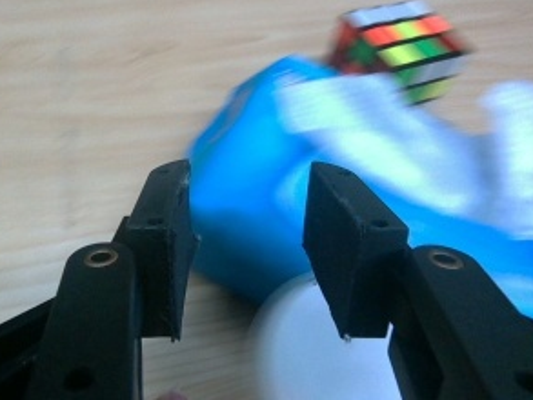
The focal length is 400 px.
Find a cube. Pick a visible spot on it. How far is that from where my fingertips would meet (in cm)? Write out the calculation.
Where the fingertips would meet: at (246, 208), depth ≈ 11.4 cm
Cube: at (399, 40), depth ≈ 23.0 cm
Ahead = object depth − fingertip depth = 23.0 − 11.4 = 11.6 cm
Right of the fingertips ≈ 9.9 cm
Down from the fingertips ≈ -9.0 cm
Total distance = √(ahead² + right² + down²) = √(11.6² + 9.9² + (-9.0)²) = 17.7 cm
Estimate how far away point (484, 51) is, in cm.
32.6
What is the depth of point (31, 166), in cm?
23.2
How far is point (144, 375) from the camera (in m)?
0.170
